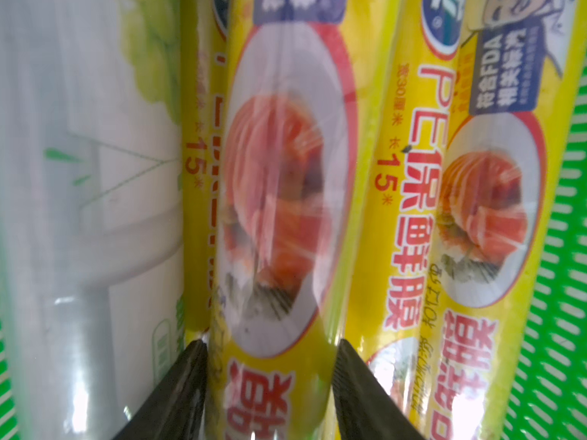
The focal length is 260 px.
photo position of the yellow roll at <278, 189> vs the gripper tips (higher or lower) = higher
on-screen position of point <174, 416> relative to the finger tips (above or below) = below
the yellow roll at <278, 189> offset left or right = 0.3 centimetres to the right
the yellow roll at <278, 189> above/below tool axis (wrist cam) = 6.4 centimetres up
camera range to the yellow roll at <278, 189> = 6.1 centimetres
